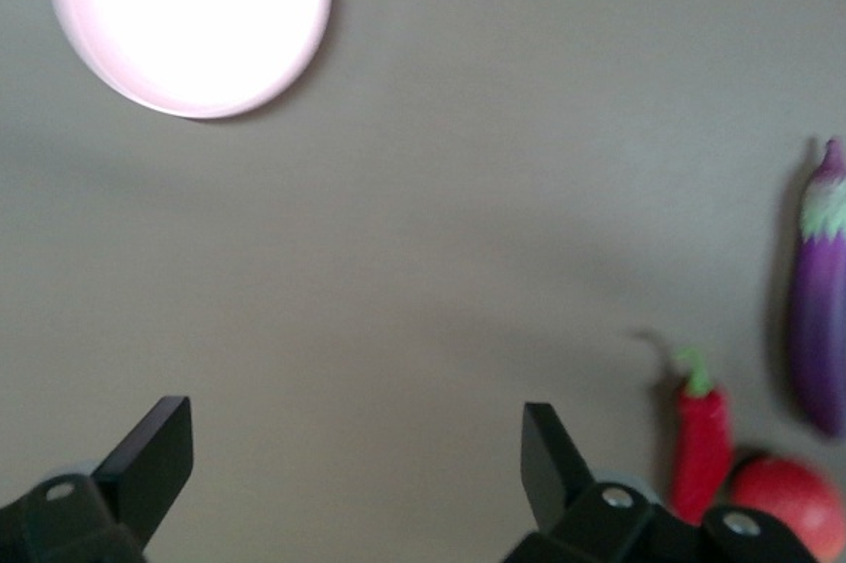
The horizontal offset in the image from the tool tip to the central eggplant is 34.8 centimetres right.
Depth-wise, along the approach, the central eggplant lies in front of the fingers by 27.3 centimetres.
